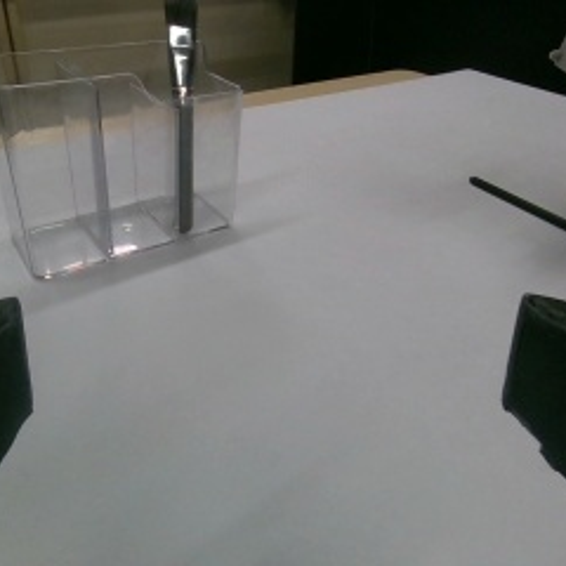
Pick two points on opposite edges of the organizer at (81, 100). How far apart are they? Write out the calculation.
True span ≈ 11.3 cm
Opposite edges: (99, 49), (145, 249)
Span in the image = sqrt((145 - 99)^2 + (249 - 49)^2) = 205 px
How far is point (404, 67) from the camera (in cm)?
138.1
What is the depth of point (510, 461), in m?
0.193
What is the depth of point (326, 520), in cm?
17.2
